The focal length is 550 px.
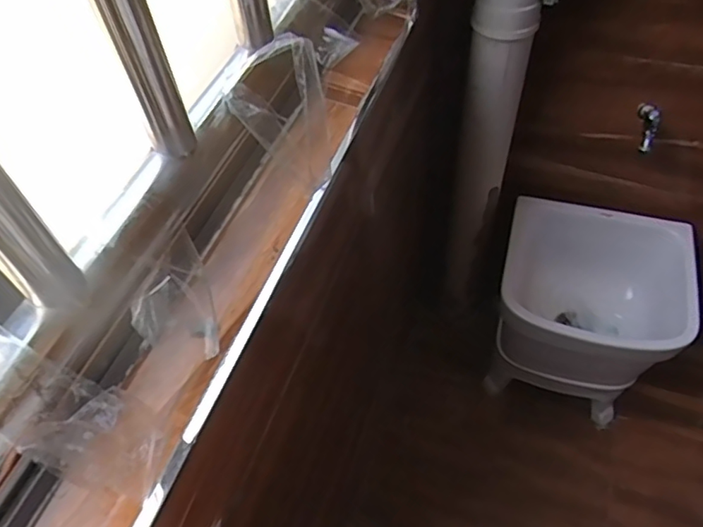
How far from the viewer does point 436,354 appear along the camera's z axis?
4.997 ft

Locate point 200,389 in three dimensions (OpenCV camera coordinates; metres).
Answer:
(-0.133, 0.111, 0.483)

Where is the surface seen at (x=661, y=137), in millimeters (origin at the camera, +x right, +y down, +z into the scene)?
(682, -277, 1188)

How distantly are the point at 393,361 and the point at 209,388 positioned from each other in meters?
1.063

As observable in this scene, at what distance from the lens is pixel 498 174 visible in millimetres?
1259

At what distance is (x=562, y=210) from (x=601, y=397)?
0.502m

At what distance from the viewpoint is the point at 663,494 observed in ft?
4.536

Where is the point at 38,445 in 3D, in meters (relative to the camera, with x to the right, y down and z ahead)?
(-0.152, 0.089, 0.269)

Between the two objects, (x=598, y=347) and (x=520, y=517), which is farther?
(x=520, y=517)

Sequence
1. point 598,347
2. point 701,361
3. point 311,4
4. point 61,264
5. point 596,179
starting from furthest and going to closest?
1. point 701,361
2. point 596,179
3. point 598,347
4. point 311,4
5. point 61,264

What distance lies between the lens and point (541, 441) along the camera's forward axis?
146.0 cm

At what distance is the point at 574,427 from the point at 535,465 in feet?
0.530

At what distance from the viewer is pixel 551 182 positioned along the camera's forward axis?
4.382 ft

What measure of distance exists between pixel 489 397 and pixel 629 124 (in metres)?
0.783

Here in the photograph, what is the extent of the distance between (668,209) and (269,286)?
119.2 cm

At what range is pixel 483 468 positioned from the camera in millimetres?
1422

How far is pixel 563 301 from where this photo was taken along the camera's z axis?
1407mm

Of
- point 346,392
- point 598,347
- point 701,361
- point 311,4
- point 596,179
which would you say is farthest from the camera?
point 701,361

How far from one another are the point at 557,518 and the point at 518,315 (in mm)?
600

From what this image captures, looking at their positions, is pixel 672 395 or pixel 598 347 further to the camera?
pixel 672 395

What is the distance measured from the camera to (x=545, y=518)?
4.463 ft

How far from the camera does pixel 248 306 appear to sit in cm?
53.8

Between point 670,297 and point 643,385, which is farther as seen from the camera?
point 643,385
